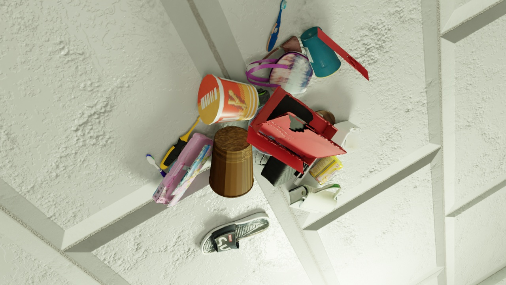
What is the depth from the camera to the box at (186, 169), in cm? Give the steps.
Edges: (207, 136), (162, 203)
Physical size across the line of sight ≈ 22.7 cm
Apparent size = sqrt((207 - 162)^2 + (203 - 136)^2) = 81 px
Focal length ≈ 360 px
Distance from the camera = focal length * physical size / apparent size = 360 * 22.7 / 81 = 100.9 cm
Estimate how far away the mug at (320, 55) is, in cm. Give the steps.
Edges: (311, 27), (330, 75)
Physical size across the line of sight ≈ 13.9 cm
Apparent size = sqrt((330 - 311)^2 + (75 - 27)^2) = 52 px
Distance from the camera = focal length * physical size / apparent size = 360 * 13.9 / 52 = 96.2 cm
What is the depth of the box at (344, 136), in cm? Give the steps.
Edges: (346, 120), (346, 152)
Physical size across the line of sight ≈ 10.2 cm
Apparent size = 152 - 120 = 32 px
Distance from the camera = focal length * physical size / apparent size = 360 * 10.2 / 32 = 114.7 cm
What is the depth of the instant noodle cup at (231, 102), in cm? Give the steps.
Edges: (197, 99), (258, 99)
Physical size across the line of sight ≈ 15.8 cm
Apparent size = 258 - 197 = 61 px
Distance from the camera = focal length * physical size / apparent size = 360 * 15.8 / 61 = 93.2 cm
